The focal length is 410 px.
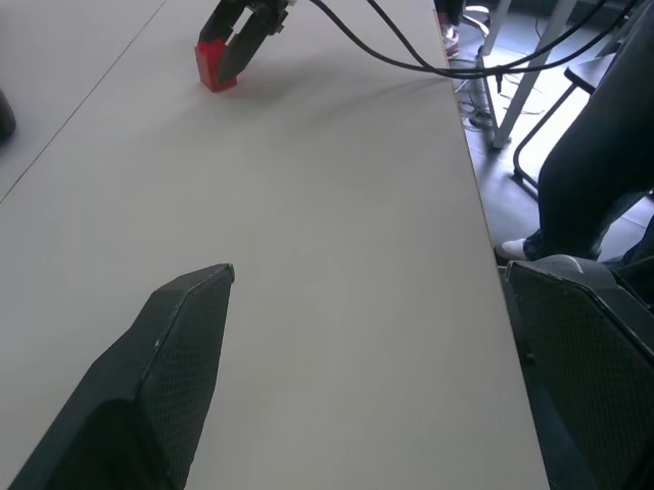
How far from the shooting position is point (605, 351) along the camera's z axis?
67mm

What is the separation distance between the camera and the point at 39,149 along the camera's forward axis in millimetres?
340

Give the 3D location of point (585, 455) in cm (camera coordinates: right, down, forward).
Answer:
(4.6, 3.7, 7.1)

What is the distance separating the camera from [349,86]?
1.318 feet

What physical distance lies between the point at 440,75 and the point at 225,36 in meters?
0.219

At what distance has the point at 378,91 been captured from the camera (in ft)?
1.309

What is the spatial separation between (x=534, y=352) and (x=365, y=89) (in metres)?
0.359

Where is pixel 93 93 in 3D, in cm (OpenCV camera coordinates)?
(-23.0, -15.2, 39.3)

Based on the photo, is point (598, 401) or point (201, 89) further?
point (201, 89)

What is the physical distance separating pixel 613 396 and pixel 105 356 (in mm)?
81

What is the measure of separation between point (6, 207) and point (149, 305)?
31.3 cm

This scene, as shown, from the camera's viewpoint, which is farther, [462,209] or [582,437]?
[462,209]

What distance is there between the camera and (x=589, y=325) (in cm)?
7.1

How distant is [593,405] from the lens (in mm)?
69

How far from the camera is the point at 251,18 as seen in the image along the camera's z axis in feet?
1.161

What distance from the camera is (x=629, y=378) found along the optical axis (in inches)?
2.44

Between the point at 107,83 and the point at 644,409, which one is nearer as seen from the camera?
the point at 644,409

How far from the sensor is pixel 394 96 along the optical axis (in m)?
0.395

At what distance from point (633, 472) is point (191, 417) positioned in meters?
0.073

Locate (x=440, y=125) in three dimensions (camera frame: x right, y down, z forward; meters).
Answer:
(0.105, -0.113, 0.372)
